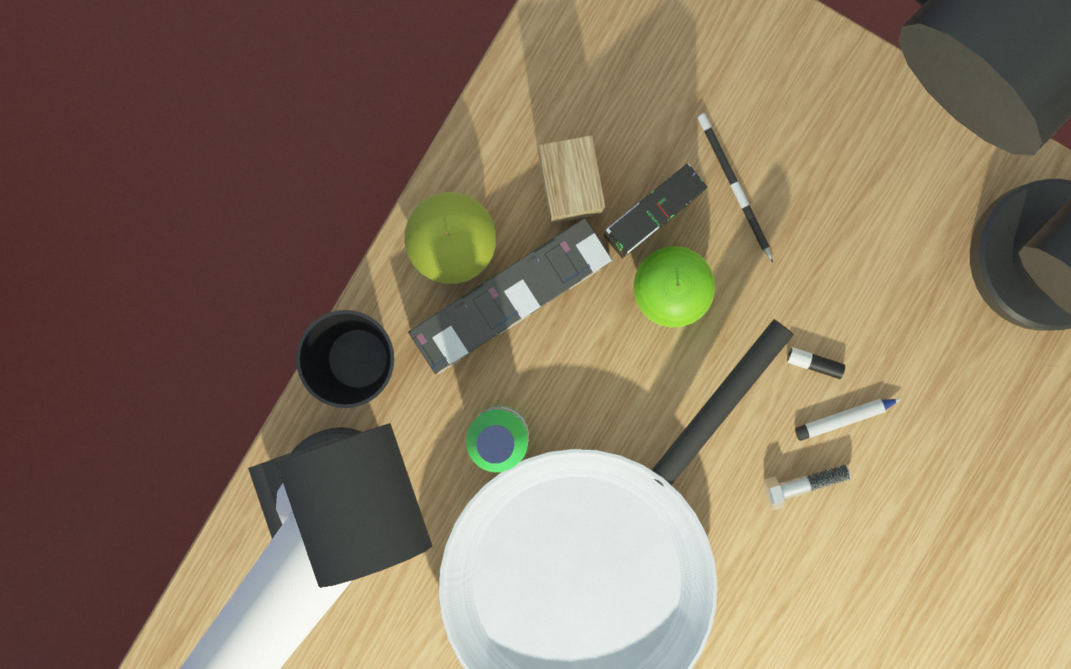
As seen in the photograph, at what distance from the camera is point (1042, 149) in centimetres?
126.1

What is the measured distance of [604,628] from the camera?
1.251 meters

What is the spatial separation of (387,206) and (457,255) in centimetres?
70.3

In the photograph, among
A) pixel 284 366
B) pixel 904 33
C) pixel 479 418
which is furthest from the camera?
pixel 284 366

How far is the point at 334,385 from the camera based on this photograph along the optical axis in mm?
1230

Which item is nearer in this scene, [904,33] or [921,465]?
[904,33]

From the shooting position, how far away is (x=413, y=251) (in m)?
1.200

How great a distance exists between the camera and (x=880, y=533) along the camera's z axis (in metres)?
1.256

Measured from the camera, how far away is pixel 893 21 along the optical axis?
187.5cm

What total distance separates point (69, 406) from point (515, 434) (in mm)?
953

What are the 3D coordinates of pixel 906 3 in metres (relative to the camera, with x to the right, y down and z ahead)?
(0.496, -0.442, 1.875)

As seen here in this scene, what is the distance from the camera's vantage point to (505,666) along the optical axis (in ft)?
4.073

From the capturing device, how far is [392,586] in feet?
4.118

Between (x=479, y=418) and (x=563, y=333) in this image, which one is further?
(x=563, y=333)

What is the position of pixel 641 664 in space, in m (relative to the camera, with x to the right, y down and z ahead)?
(0.094, 0.294, 1.248)

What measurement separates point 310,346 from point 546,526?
0.866ft

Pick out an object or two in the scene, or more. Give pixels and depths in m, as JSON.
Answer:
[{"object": "box", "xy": [510, 296], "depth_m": 1.222}, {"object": "marker", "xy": [843, 418], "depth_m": 1.244}]

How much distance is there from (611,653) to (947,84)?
0.647 meters
